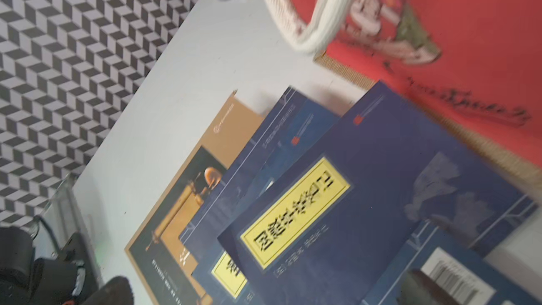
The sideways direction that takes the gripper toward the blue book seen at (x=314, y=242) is right.
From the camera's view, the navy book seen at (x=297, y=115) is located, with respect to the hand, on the right.
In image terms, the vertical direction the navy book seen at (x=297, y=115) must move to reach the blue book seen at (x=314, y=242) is down.
